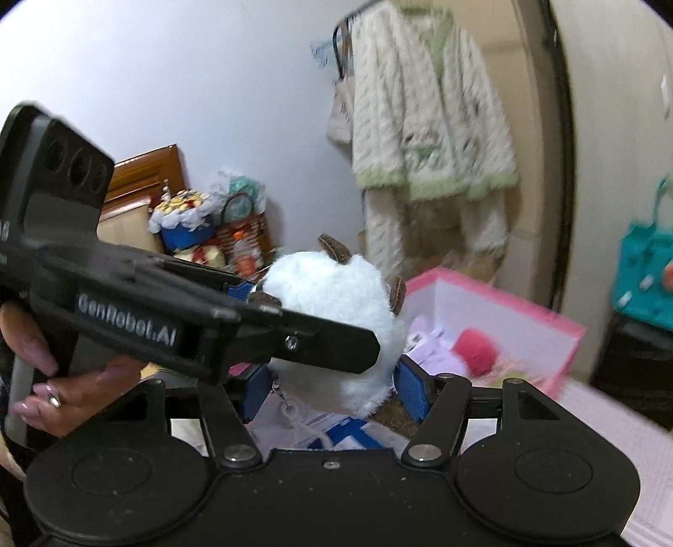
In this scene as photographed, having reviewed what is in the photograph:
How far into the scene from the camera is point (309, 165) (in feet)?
4.420

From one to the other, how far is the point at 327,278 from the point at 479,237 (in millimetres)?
1135

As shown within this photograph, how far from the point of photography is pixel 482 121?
82.1 cm

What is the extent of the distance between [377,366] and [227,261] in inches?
44.08

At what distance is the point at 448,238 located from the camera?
1.348m

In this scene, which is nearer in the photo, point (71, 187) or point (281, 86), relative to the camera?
point (71, 187)

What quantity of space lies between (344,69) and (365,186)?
801mm

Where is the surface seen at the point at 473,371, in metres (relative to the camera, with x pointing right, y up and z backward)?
(0.161, -0.090, -0.318)

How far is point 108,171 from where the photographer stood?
13.6cm

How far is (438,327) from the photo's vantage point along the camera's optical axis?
415 mm

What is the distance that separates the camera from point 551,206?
0.924 meters

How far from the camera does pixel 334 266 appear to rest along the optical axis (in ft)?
0.420

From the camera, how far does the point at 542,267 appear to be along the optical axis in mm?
1030

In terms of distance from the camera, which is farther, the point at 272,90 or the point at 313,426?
the point at 272,90

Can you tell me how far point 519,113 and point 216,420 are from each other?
3.939ft

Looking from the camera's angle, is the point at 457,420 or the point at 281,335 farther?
the point at 281,335

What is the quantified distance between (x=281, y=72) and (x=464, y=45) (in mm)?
778

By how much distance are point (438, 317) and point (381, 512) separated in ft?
1.292

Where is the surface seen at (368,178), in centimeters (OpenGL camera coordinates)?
(10.0, 30.2, -79.5)

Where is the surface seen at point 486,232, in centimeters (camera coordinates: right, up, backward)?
(59.0, 22.5, -106.7)

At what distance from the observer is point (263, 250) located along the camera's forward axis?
114.1 cm

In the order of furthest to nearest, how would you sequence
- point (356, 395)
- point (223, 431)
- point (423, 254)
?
point (423, 254)
point (356, 395)
point (223, 431)

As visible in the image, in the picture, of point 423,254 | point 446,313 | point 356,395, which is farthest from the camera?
point 423,254
